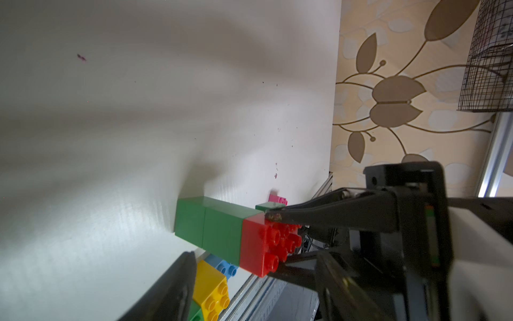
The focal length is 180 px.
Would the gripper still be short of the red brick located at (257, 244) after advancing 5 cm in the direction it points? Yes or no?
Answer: No.
